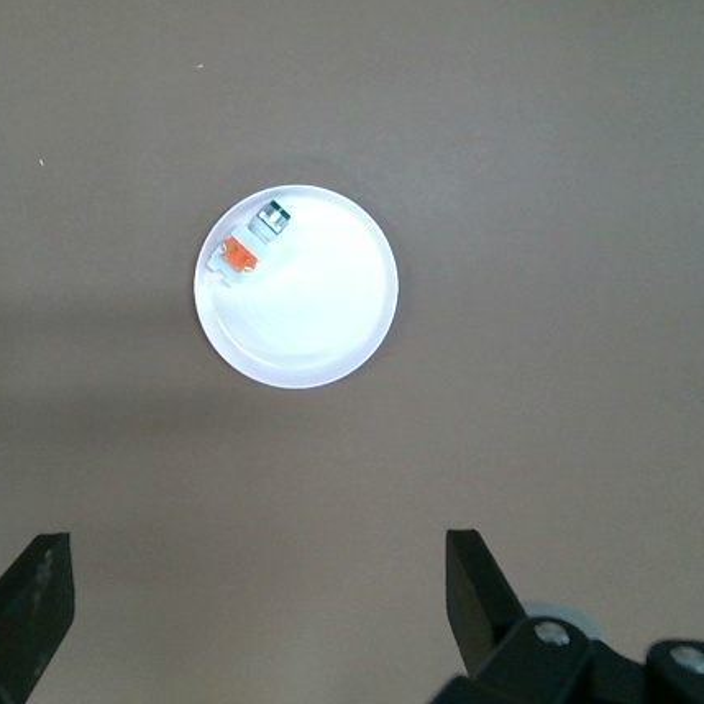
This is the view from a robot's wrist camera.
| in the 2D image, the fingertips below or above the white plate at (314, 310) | below |
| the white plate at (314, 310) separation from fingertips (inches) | 17.2 |
